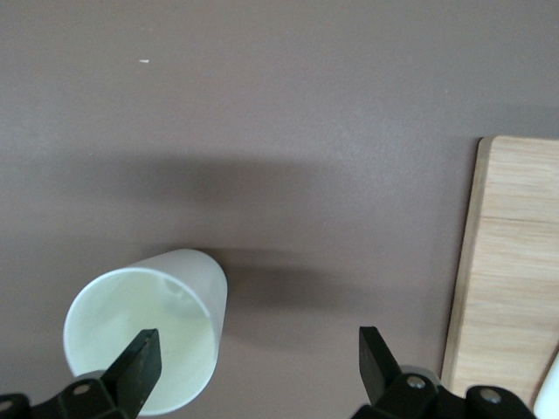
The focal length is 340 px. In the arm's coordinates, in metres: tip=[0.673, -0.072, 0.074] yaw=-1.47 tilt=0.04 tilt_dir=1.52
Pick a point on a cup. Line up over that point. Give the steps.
Cup: at (171, 292)
Going straight down, the gripper lands at: (269, 283)
Gap right in the image: about -0.070 m
Gap up in the image: about -0.007 m
Image right, in the arm's axes = (cos(yaw), sin(yaw)) = (cos(-1.47), sin(-1.47)) = (0.101, -0.995)
Image up, in the arm's axes = (-sin(yaw), cos(yaw)) = (0.995, 0.101)
Move = gap right * image right + gap up * image up = -0.070 * (0.101, -0.995) + (-0.007) * (0.995, 0.101) = (-0.014, 0.069) m
New position = tip + move = (0.673, -0.072) + (-0.014, 0.069) = (0.659, -0.003) m
Length of the move = sqrt((-0.014)^2 + 0.069^2) = 0.070 m
Lined up before the move (within 0.02 m)? 0.070 >= 0.02, so no
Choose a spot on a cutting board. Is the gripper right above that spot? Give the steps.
Cutting board: at (503, 331)
Going straight down, the gripper lands at: (269, 283)
Gap right in the image: about 0.157 m
Gap up in the image: about -0.029 m
Image right, in the arm's axes = (cos(yaw), sin(yaw)) = (cos(-1.47), sin(-1.47)) = (0.101, -0.995)
Image up, in the arm's axes = (-sin(yaw), cos(yaw)) = (0.995, 0.101)
Move = gap right * image right + gap up * image up = 0.157 * (0.101, -0.995) + (-0.029) * (0.995, 0.101) = (-0.013, -0.159) m
New position = tip + move = (0.673, -0.072) + (-0.013, -0.159) = (0.660, -0.231) m
Length of the move = sqrt((-0.013)^2 + (-0.159)^2) = 0.160 m
Lined up (within 0.02 m)? 0.160 >= 0.02, so no
